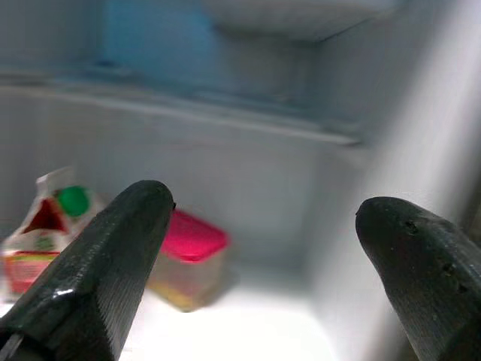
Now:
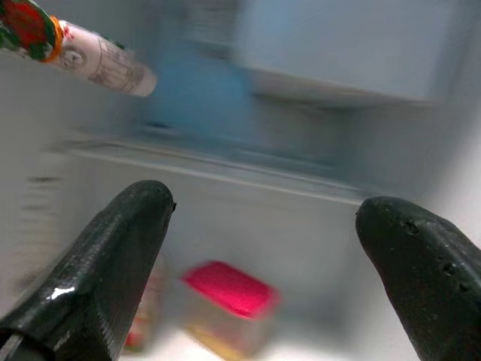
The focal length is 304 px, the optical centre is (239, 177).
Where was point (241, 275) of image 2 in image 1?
[195, 222]
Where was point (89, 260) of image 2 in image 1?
on the gripper
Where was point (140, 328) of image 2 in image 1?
hidden
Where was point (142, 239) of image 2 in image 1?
on the gripper
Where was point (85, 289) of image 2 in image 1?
on the gripper
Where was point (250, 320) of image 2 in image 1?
[199, 266]
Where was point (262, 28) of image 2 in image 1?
out of view
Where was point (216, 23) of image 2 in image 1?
out of view
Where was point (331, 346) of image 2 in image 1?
[290, 289]
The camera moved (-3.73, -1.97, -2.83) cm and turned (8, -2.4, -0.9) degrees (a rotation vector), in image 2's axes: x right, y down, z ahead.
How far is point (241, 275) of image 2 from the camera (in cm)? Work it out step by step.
In image 1: (195, 222)
Lens distortion: small
Corrected for the turn = (195, 222) rotated by (-8, 2.4, 0.9) degrees = (206, 266)
Parallax in x = 206 - 241 = -35 px
Pixels from centre = 206 - 239 = -33 px
Depth = (focal length × move right - pixels from centre × move ahead) / parallax = (304 × (-3.73) - (-33) × (-2.83)) / (-35) = (-1133.92 - 93.39) / (-35) = -1227.31 / (-35) = 35.1 cm
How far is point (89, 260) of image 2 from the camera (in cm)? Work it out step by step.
In image 1: it moves with the camera, so can't triangulate
Estimated depth ≈ 6.0 cm
